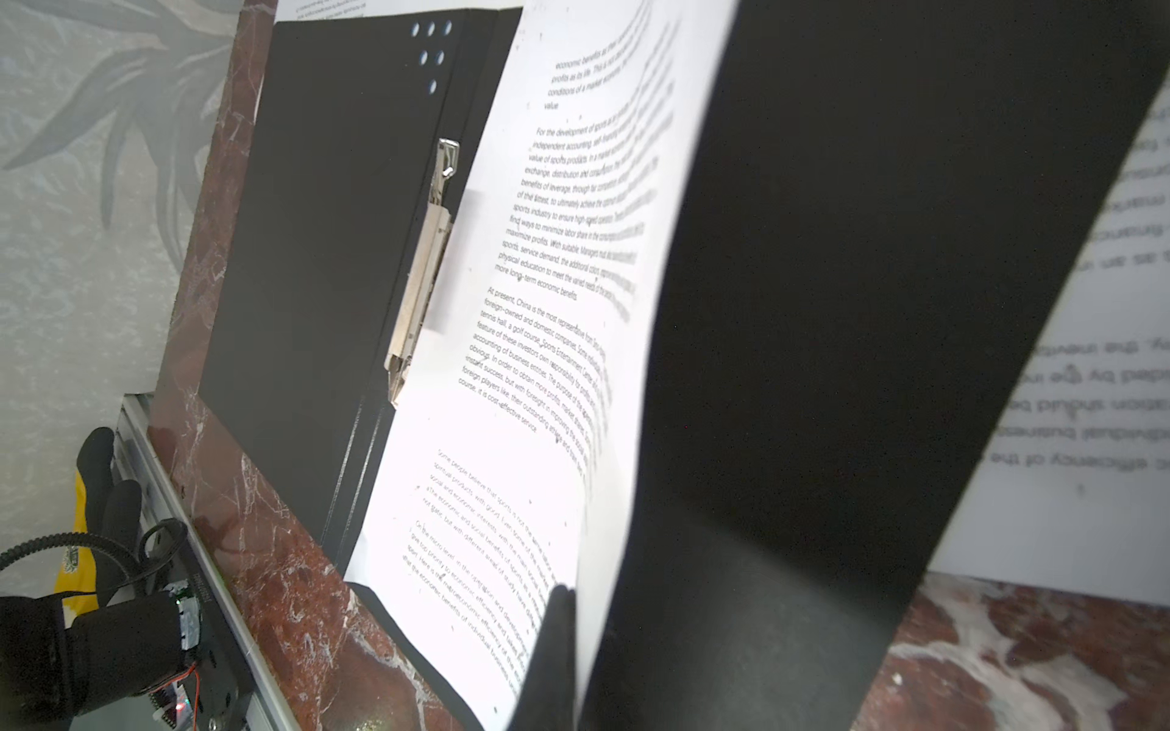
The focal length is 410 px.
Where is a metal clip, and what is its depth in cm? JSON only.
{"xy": [436, 224], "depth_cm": 18.9}
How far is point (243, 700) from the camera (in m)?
0.29
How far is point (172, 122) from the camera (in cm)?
44.3
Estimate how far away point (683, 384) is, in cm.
14.7
